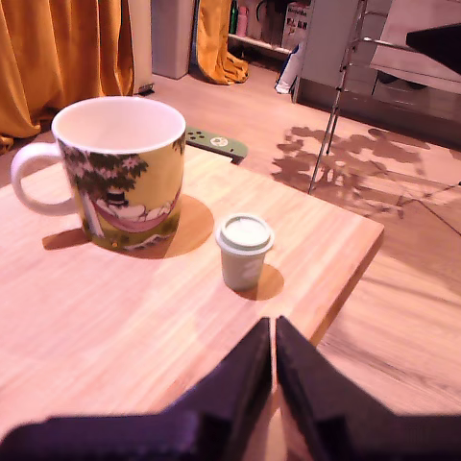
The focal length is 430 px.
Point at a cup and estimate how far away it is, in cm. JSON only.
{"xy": [115, 194], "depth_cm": 26.6}
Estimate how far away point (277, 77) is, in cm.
269.4
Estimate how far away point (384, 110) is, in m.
2.252
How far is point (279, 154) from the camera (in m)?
1.946
